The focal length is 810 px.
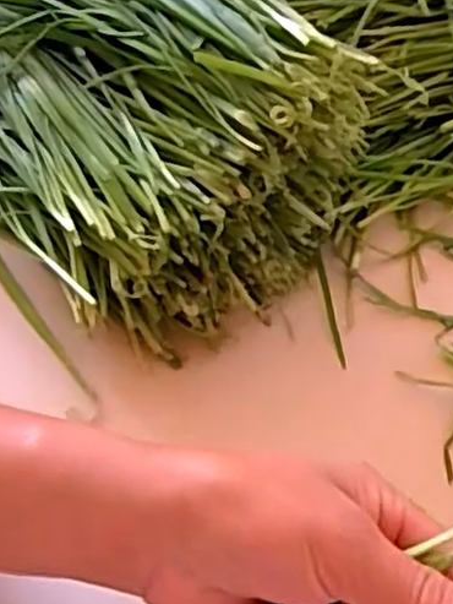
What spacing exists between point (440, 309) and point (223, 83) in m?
0.172

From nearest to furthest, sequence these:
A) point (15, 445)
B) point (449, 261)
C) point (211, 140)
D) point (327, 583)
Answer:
point (327, 583) → point (15, 445) → point (211, 140) → point (449, 261)

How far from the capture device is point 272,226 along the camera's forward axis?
0.409m

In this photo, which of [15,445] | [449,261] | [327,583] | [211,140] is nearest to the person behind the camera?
[327,583]

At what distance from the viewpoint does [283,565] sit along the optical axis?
262mm

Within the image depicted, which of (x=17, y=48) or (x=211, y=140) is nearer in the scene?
(x=211, y=140)

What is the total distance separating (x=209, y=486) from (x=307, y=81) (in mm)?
179

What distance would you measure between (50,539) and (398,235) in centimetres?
26.2

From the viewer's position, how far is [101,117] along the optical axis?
0.395 m

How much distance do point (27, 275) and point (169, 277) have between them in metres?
0.093

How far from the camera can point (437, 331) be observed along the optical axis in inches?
16.76

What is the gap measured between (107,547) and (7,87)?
255 millimetres

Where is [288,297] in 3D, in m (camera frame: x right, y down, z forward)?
(0.032, -0.003, 0.427)

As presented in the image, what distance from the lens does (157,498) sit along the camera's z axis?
27.0 cm

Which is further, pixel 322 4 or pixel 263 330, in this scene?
pixel 322 4

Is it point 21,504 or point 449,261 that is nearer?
point 21,504

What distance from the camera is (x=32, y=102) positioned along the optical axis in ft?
1.350

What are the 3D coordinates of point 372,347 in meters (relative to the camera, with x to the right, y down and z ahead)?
(0.074, 0.022, 0.422)

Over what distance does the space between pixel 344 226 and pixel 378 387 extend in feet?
0.300

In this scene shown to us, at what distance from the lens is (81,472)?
10.96 inches

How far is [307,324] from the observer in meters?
0.424

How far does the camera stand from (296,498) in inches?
10.45

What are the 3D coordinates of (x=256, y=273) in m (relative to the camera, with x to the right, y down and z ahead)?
(0.015, -0.014, 0.402)
